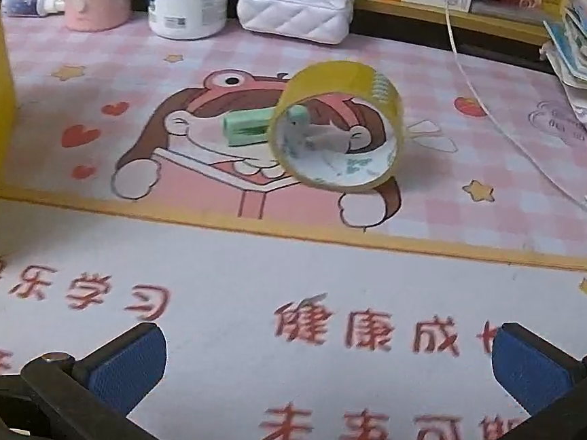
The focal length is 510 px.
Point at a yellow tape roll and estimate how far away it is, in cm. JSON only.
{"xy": [338, 126], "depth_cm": 41.9}
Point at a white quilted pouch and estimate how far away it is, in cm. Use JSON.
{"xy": [294, 4], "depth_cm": 50.5}
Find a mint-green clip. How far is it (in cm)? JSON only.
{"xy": [246, 126], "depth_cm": 37.0}
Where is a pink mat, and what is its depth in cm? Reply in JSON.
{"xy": [236, 286], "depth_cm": 28.0}
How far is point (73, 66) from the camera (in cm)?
46.0
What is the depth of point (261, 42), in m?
0.536
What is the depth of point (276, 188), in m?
0.348
